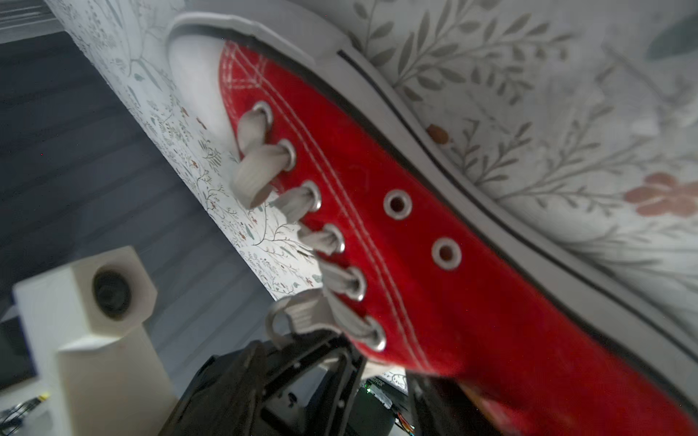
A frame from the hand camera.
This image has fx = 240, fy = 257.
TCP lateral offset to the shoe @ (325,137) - 0.5 cm left
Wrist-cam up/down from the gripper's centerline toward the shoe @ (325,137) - Up
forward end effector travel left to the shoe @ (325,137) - 1.9 cm
